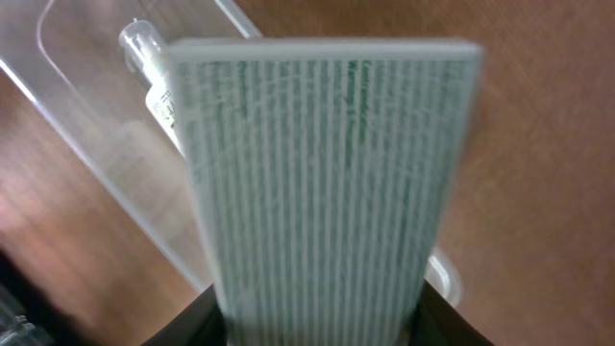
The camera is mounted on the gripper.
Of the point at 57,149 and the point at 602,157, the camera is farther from the point at 57,149.
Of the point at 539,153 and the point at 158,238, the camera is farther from the point at 158,238.
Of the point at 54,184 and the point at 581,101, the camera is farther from the point at 54,184.
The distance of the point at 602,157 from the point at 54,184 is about 50.0 cm.
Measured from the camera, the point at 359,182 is 6.0 cm away.
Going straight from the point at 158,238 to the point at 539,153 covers 35.2 cm.
